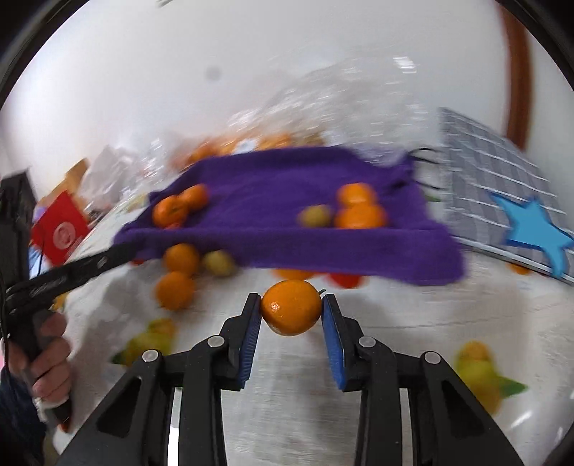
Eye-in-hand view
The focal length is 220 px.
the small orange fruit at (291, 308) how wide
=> My estimate is 0.031m.
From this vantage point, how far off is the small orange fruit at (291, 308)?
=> Estimated at 0.105m.
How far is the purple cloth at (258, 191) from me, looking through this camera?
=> The depth is 0.298m.
